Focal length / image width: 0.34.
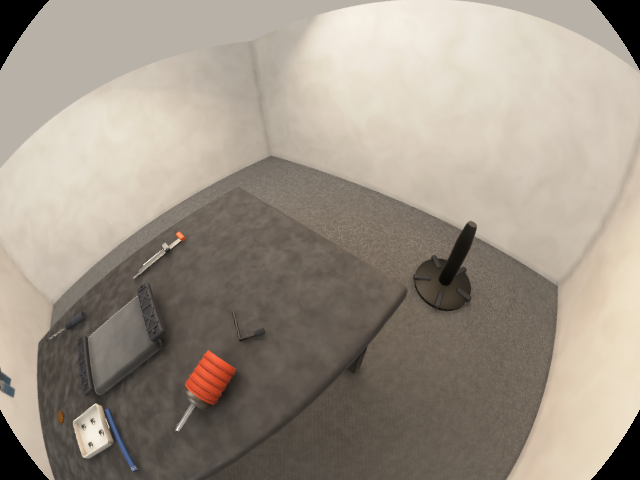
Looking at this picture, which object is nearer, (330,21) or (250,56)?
(330,21)

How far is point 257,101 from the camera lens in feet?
8.702

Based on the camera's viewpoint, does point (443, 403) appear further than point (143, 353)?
Yes

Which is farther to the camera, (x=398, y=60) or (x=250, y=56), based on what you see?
(x=250, y=56)

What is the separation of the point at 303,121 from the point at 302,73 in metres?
0.613

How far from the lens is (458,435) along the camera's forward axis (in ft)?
2.068

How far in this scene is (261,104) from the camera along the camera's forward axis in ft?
8.935

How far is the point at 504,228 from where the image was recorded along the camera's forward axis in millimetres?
1367

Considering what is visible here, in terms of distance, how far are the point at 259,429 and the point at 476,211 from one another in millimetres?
1985

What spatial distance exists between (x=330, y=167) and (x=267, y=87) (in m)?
1.482

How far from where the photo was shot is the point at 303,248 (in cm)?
61.8

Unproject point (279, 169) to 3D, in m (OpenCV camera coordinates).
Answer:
(-0.557, -0.970, 2.864)

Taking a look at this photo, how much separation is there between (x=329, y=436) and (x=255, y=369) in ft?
2.669

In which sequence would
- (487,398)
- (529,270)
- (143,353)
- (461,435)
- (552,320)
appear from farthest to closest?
(529,270) > (552,320) > (487,398) > (461,435) > (143,353)

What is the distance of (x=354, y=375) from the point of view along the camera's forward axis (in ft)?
3.265

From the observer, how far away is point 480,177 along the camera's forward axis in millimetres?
1341

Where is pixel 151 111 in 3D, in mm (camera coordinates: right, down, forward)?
(-1966, -1500, 1692)

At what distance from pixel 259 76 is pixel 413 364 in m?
3.562

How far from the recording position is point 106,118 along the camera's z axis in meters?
1.298

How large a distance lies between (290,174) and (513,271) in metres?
2.679

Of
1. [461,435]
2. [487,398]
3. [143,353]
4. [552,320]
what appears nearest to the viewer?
[143,353]

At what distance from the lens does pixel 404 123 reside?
1.574m

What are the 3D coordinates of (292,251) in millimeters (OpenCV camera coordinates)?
(-78, 32, 613)
